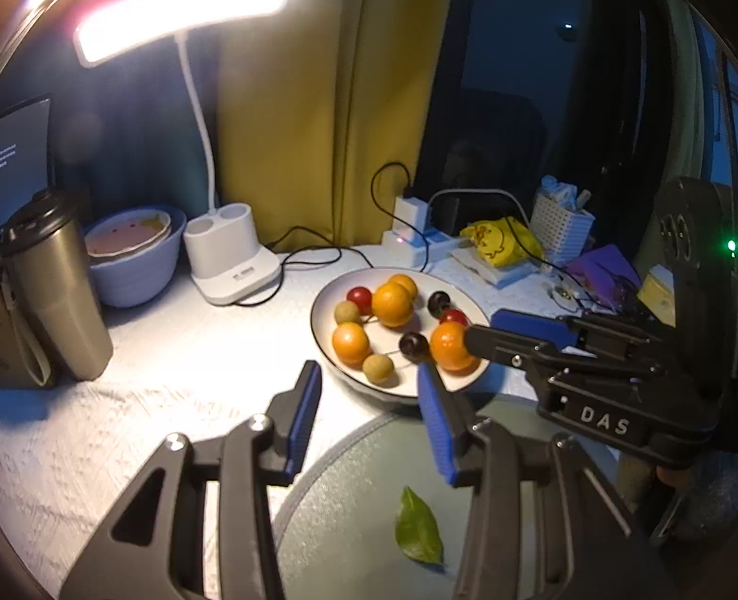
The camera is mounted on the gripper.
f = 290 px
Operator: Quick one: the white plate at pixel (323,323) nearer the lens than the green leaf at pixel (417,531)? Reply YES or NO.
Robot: NO
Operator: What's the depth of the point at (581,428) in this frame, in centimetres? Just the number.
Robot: 7.7
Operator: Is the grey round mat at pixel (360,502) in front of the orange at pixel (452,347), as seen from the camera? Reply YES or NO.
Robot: YES
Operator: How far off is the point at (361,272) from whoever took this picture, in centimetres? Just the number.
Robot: 32.6
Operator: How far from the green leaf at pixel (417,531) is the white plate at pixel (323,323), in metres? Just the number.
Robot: 0.194
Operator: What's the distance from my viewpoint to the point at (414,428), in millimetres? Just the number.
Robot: 208
